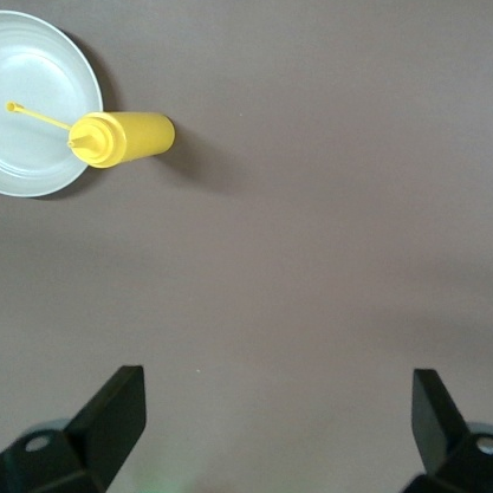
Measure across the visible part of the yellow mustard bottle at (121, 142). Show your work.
Real size: about 4.4 cm
Edge pixels: (121, 112), (121, 162)
Apparent size = 162 - 112 = 50 px
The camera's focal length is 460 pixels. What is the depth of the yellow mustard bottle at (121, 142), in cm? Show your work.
Distance = focal length * real size / apparent size = 460 * 4.4 / 50 = 40.5 cm
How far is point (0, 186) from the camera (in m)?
0.52
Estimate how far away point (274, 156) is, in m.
0.52
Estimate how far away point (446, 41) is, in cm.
49.3
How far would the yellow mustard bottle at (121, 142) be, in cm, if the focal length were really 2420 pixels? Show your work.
Distance = focal length * real size / apparent size = 2420 * 4.4 / 50 = 213.0 cm
